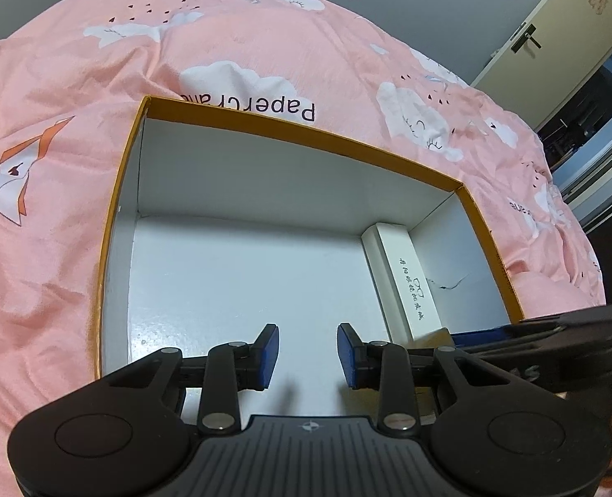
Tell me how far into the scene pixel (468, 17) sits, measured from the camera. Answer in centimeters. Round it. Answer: 123
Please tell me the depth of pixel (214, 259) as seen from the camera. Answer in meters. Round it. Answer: 0.24
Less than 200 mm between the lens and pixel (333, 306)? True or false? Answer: False
